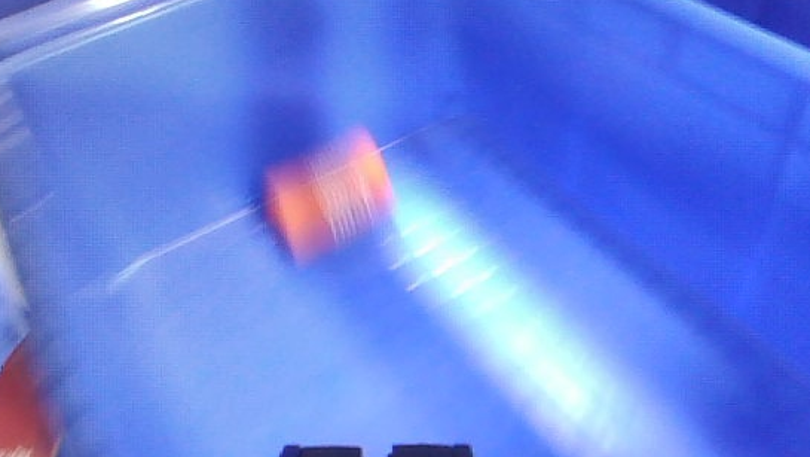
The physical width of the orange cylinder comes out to 3.6 in.
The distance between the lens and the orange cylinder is 19.1 in.
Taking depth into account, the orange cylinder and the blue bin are 8.4 in apart.
